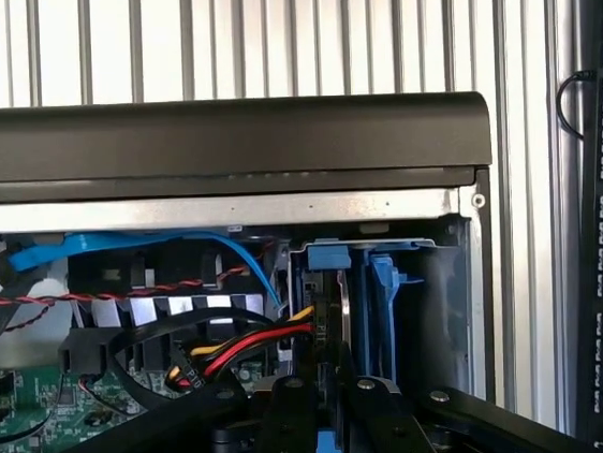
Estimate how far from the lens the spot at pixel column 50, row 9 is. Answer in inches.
12.7 inches
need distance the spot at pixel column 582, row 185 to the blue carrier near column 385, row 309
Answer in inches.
8.9 inches
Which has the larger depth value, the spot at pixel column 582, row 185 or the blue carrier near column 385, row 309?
the spot at pixel column 582, row 185
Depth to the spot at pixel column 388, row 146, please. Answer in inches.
6.0 inches
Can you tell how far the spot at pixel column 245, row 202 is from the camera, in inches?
6.0 inches
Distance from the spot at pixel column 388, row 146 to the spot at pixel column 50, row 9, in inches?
12.5 inches
